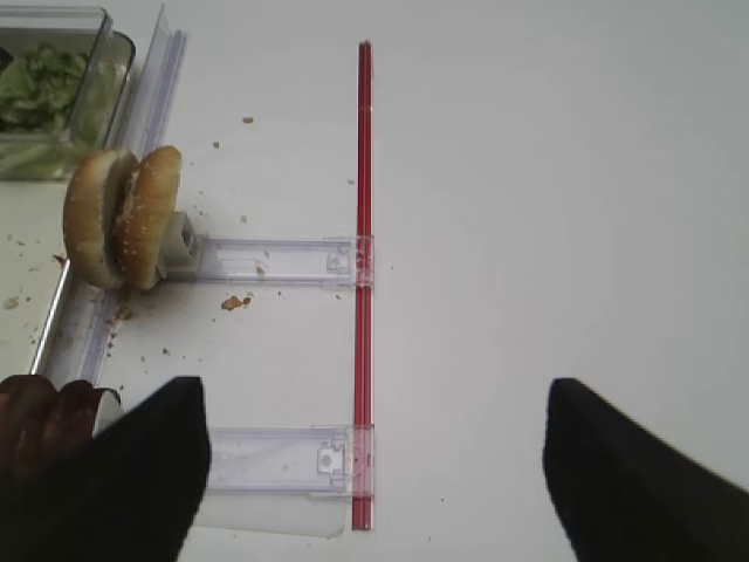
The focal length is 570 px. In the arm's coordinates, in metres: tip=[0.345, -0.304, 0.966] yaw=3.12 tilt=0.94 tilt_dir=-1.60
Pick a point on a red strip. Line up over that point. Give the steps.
Red strip: pixel (363, 371)
Where the gripper would land: (365, 547)
Gap right in the picture ≈ -0.003 m
Gap up in the picture ≈ 0.098 m
Picture right, in the arm's axes = (cos(yaw), sin(yaw)) = (cos(3.12), sin(3.12)) = (-1.000, 0.022)
Picture up, in the arm's axes = (-sin(yaw), cos(yaw)) = (-0.022, -1.000)
Move = gap right * picture right + gap up * picture up = -0.003 * (-1.000, 0.022) + 0.098 * (-0.022, -1.000) = (0.001, -0.098) m
Target = tip + move = (0.345, -0.304) + (0.001, -0.098) = (0.346, -0.402) m
Distance to move = sqrt(0.001^2 + (-0.098)^2) = 0.098 m
Lined up to begin with (within 0.02 m)? 0.098 >= 0.02, so no
